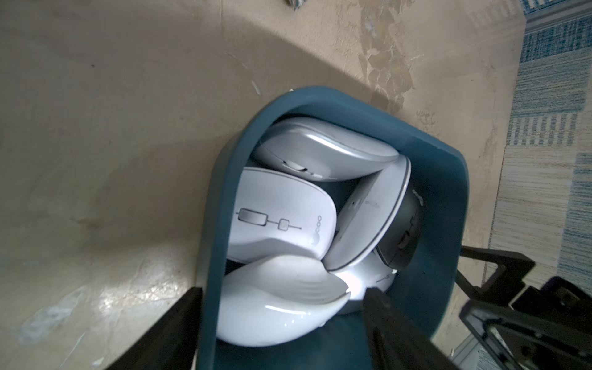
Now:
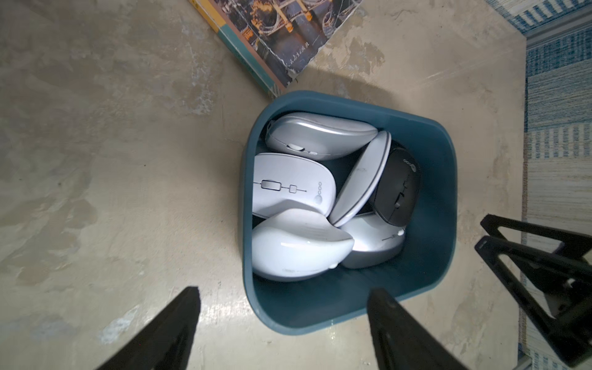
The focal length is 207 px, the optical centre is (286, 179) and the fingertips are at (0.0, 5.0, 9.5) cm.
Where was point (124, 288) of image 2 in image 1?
[60, 261]
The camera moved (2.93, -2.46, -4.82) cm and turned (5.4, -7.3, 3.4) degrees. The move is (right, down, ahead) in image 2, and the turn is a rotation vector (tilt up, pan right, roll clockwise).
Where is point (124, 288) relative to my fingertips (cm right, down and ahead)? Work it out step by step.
Match in image 1: (60, 261)
Lens distortion: small
Corrected for the turn = (60, 261) rotated by (-5.4, 7.3, -3.4) degrees = (108, 285)
Shift in x = 108 - 124 = -16 px
Pixels from centre = 108 - 286 = -178 px
Depth = (focal length * move right - pixels from centre * move ahead) / shift = (207 * 2.93 - (-178) * (-4.82)) / (-16) = (606.51 - 857.96) / (-16) = -251.45 / (-16) = 15.7 cm
Right of the camera ≈ -12.3 cm
Down from the camera ≈ 7.8 cm
From the fingertips = (right, down, depth) - fingertips = (-12.3, 7.8, 15.7) - (0.0, 5.0, 9.5) = (-12.3, 2.8, 6.2) cm
Would the fingertips close on that exact spot? no
